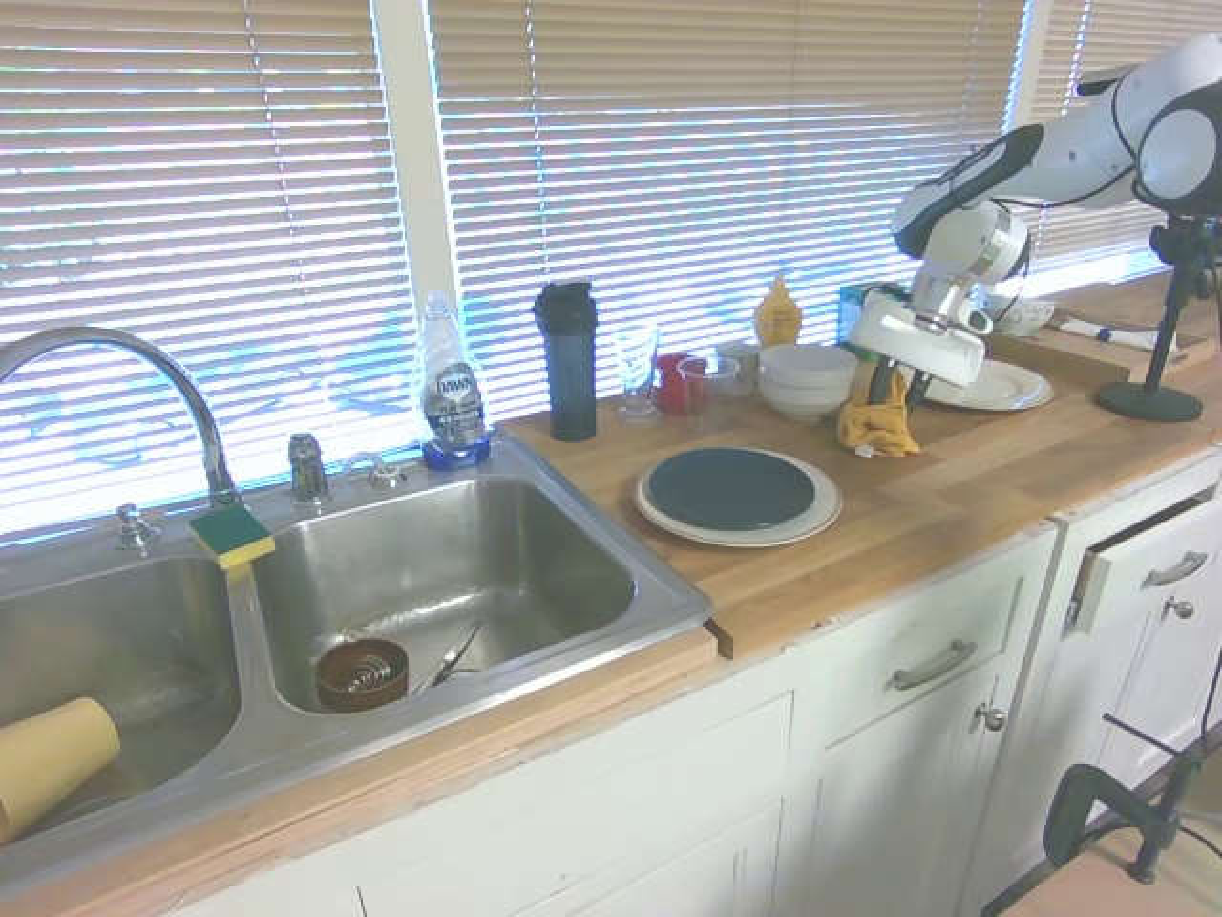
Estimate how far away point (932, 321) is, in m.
1.096
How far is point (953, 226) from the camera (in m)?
0.972
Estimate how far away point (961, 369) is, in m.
1.121
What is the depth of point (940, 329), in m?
1.104
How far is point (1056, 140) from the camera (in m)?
0.805
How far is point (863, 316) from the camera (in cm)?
110.5
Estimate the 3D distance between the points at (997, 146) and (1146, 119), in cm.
16.9
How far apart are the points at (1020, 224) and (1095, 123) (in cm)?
22.3
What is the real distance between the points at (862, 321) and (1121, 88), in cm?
41.8
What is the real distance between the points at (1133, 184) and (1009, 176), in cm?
12.1
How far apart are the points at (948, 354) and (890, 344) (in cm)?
8.8
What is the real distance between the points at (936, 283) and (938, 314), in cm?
4.3
